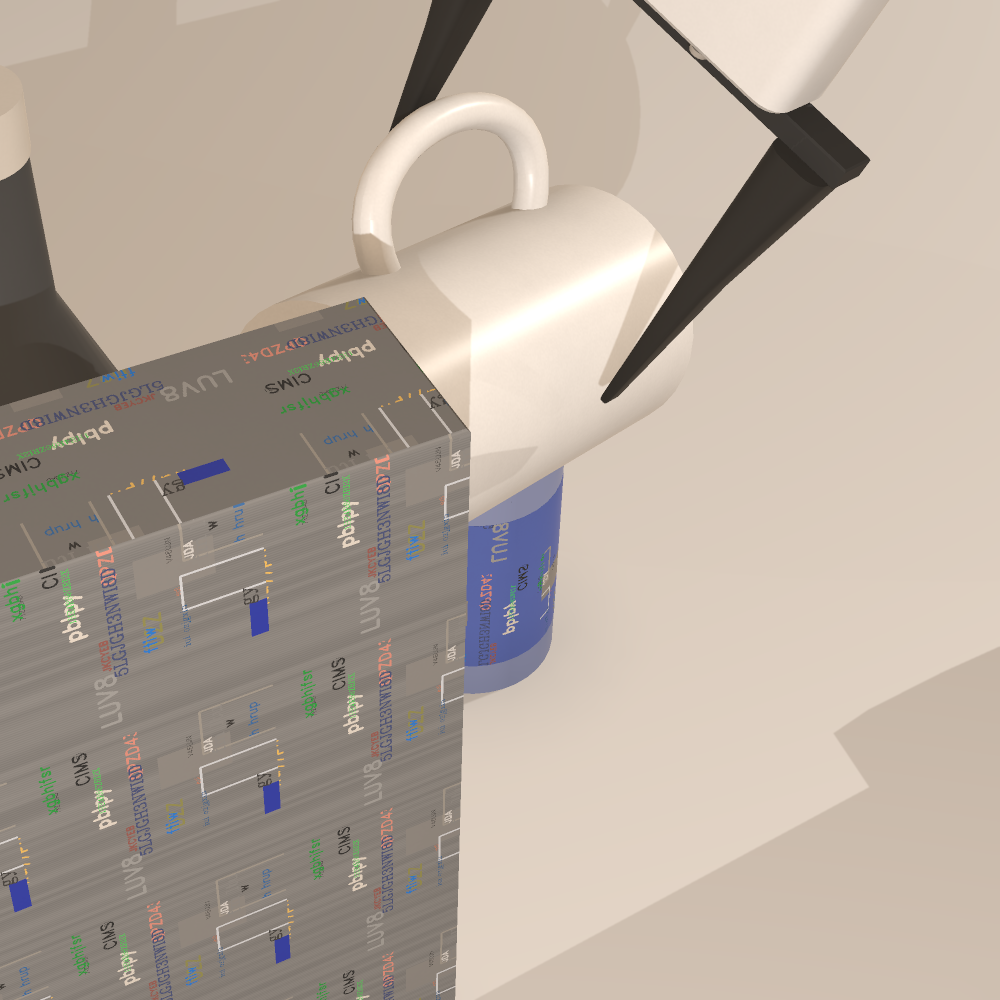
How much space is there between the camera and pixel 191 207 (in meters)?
0.984

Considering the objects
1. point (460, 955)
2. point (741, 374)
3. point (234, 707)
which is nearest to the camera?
point (234, 707)

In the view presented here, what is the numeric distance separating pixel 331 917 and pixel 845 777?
0.905ft

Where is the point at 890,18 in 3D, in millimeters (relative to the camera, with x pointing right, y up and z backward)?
(210, 258, -1129)

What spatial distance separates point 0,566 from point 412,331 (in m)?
0.145

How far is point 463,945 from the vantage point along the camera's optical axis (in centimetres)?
69.0

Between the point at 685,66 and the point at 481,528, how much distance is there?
45.4cm

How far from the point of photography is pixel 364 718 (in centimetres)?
48.1

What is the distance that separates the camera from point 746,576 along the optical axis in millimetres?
818

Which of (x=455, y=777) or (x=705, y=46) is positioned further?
(x=455, y=777)

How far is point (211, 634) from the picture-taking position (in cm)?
43.7

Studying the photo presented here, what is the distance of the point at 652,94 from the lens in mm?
1067

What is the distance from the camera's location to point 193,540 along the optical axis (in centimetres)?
41.7

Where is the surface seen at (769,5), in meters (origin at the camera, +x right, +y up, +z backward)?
(0.059, 0.108, -0.460)

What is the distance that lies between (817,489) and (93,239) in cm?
35.3

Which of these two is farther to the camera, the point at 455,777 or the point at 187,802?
the point at 455,777

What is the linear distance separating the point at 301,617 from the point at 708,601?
1.247 ft

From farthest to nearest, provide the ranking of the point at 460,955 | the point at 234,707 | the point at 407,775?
the point at 460,955 > the point at 407,775 > the point at 234,707

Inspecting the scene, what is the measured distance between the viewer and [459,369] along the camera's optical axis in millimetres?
519

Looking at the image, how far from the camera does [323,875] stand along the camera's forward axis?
0.512 metres

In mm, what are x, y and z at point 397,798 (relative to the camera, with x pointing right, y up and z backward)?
(-25, -72, -507)

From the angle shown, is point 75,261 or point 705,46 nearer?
point 705,46

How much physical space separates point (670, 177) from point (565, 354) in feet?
1.591
